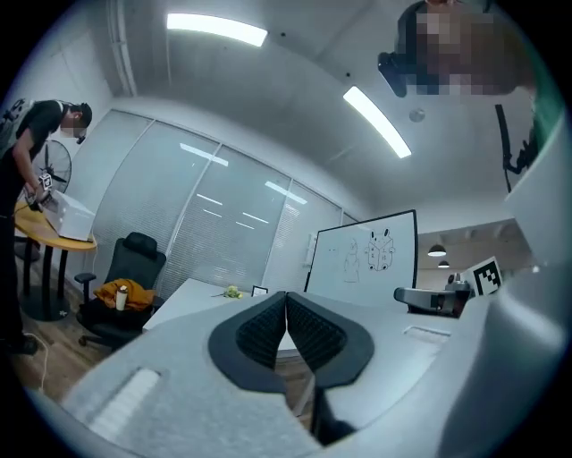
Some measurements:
[INFO] the point at x=188, y=276 depth (from camera): 1.21 meters
[INFO] the point at x=407, y=263 distance from lens: 0.73 meters
[INFO] camera range to the point at x=220, y=217: 1.46 meters
[INFO] the point at x=188, y=276 → the point at x=212, y=206 length: 0.83 meters
[INFO] depth at the point at x=341, y=151: 2.18 meters
[INFO] sensor-to-point at x=212, y=206 distance: 1.43 meters
